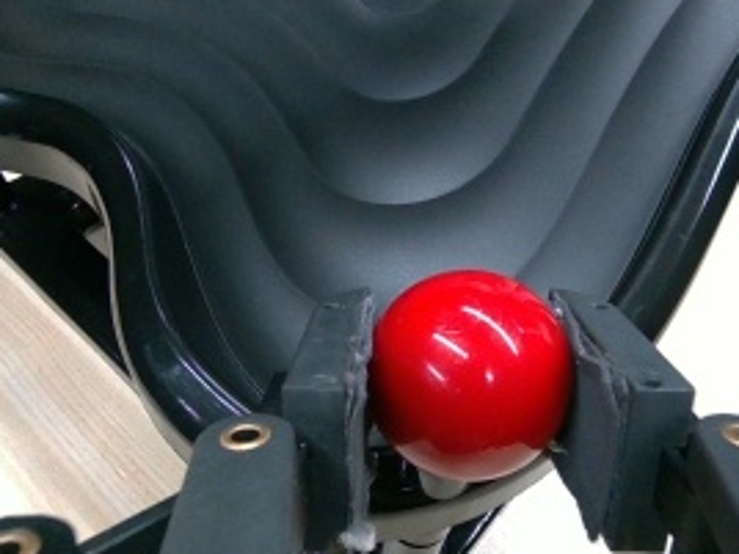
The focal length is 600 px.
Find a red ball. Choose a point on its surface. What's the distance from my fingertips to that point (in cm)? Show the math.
Where the fingertips would meet: pixel (454, 351), depth ≈ 11.2 cm
Red ball: pixel (470, 354), depth ≈ 8.6 cm
Ahead = object depth - fingertip depth = 8.6 - 11.2 = -2.6 cm
Right of the fingertips ≈ 0.0 cm
Down from the fingertips ≈ -0.2 cm
Total distance = sqrt(ahead^2 + right^2 + down^2) = sqrt((-2.6)^2 + 0.0^2 + (-0.2)^2) = 2.6 cm
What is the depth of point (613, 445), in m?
0.076
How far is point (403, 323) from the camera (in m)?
0.092
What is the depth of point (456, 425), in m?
0.085
